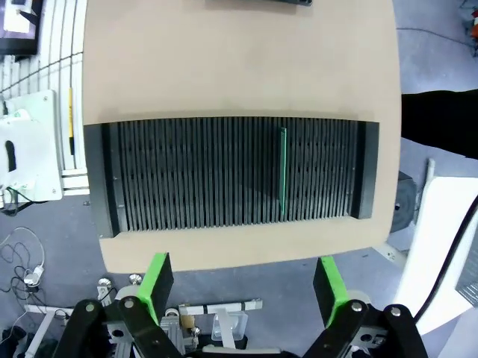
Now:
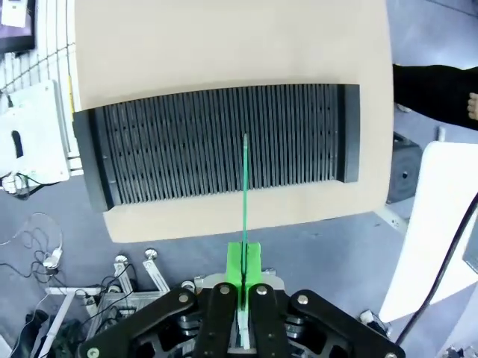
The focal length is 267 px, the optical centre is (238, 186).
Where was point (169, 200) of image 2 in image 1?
[180, 229]
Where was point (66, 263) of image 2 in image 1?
[47, 282]
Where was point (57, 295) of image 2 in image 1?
[35, 313]
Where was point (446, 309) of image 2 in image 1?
[431, 341]
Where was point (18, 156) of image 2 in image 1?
[10, 169]
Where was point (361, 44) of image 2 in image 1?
[380, 81]
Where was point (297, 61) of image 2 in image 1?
[321, 94]
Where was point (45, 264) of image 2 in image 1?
[25, 281]
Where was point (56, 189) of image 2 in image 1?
[42, 204]
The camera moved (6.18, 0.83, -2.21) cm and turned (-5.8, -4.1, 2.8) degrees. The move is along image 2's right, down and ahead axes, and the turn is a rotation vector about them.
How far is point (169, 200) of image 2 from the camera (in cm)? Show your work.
In image 1: (180, 229)
Lens distortion: small
Without the rotation = (180, 229) rotated by (5.8, 4.1, -2.8) degrees = (202, 204)
Parallax in x = 202 - 169 = 33 px
Pixels from centre = 202 - 238 = -36 px
Depth = (focal length · move right - pixels from centre · move ahead) / parallax = (267 · 6.18 - (-36) · (-2.21)) / 33 = (1650.06 - 79.56) / 33 = 1570.5 / 33 = 47.6 cm
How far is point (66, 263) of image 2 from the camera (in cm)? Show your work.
In image 1: (47, 282)
Lens distortion: too large to triangulate
Depth ≈ 146.6 cm
